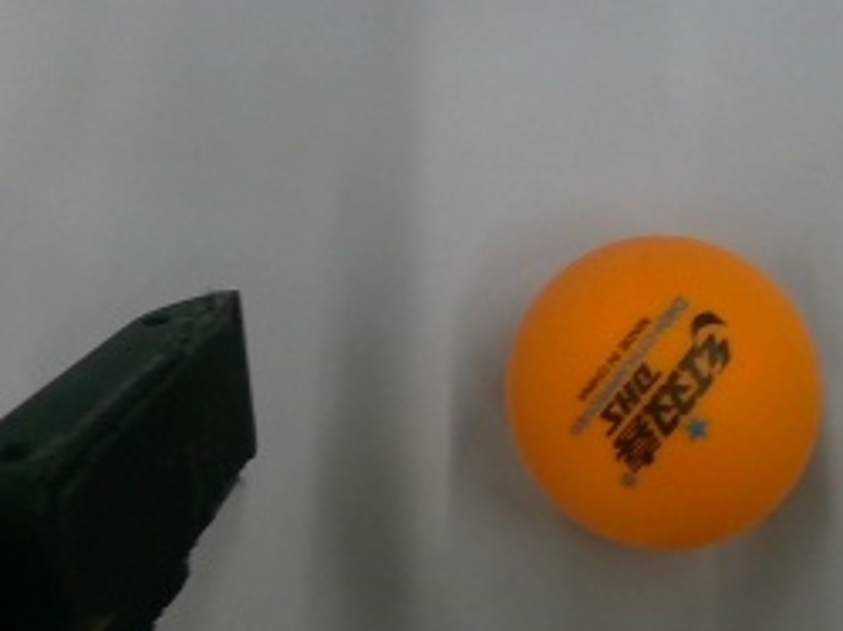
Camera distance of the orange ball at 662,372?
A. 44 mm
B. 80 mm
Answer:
B
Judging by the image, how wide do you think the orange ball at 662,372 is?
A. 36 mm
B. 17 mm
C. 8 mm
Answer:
A
